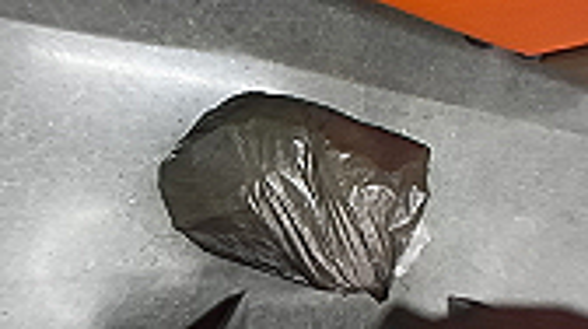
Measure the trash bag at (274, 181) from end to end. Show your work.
Actual size ≈ 29.3 cm
Opposite edges: (178, 149), (417, 229)
Size in the image = √((417 - 178)² + (229 - 149)²) = 252 px
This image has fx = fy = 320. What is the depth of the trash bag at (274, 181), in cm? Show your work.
Distance from the camera = focal length × actual size / size in the image = 320 × 29.3 / 252 = 37.2 cm
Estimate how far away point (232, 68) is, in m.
0.556
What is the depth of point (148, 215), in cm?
51.0
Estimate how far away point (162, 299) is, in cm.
52.0
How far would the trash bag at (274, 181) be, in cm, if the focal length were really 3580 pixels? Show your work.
Distance from the camera = focal length × actual size / size in the image = 3580 × 29.3 / 252 = 416.2 cm
